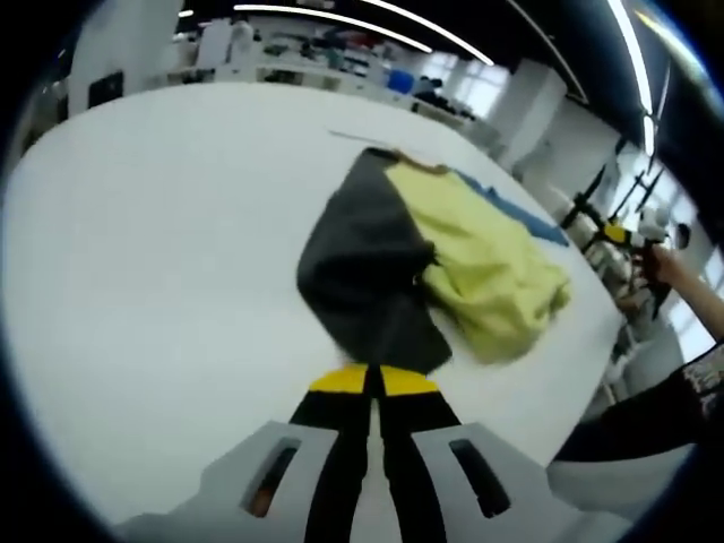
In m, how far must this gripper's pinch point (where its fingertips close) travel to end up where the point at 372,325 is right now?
0.032

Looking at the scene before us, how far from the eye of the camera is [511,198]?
54.9cm

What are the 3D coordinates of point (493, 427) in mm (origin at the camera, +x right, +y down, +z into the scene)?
(94, 125, 137)

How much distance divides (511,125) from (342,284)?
15.117 feet

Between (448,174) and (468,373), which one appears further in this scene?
(448,174)

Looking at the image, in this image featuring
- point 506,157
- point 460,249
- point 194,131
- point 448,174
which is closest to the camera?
point 460,249

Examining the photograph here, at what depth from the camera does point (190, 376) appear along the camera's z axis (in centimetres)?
9.9

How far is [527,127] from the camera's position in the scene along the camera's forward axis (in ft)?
9.775

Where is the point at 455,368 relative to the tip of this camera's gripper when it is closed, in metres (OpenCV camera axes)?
(0.066, 0.028, 0.039)

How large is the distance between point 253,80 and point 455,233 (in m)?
2.198

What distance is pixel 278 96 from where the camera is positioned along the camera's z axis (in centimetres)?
54.6

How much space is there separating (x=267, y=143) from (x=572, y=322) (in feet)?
1.784

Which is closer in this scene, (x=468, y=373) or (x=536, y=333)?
(x=468, y=373)

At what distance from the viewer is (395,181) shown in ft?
1.072

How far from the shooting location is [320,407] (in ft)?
0.249

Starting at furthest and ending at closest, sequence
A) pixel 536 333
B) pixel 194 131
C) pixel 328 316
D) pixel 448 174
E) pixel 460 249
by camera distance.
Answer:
pixel 448 174, pixel 194 131, pixel 460 249, pixel 536 333, pixel 328 316

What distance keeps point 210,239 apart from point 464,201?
0.363 m

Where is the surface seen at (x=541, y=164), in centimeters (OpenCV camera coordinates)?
(331.3, -197.8, 354.2)

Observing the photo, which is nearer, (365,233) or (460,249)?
(365,233)

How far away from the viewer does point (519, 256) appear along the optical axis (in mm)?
319

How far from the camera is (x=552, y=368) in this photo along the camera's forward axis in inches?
7.65

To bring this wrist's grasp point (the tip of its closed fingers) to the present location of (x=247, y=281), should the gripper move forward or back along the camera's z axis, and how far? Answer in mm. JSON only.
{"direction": "forward", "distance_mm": 31}

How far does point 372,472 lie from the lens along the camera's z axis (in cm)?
10.0

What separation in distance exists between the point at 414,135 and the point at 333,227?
55.5cm

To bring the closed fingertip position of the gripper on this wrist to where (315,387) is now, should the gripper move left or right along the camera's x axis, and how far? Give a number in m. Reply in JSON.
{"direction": "left", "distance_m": 0.021}

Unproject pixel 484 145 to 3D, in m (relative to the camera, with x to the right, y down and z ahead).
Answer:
(1.274, -1.360, 2.262)

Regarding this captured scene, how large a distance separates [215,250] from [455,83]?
6232 millimetres
